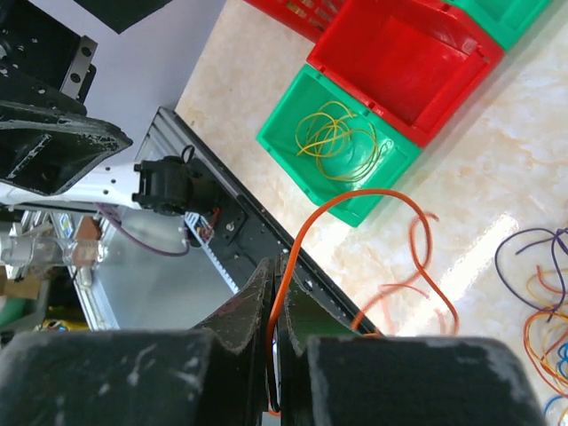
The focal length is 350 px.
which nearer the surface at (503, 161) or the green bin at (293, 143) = The surface at (503, 161).
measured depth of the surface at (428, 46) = 42 cm.
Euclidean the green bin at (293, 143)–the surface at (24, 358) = 49 cm.
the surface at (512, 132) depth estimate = 36 cm.
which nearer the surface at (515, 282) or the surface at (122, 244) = The surface at (515, 282).
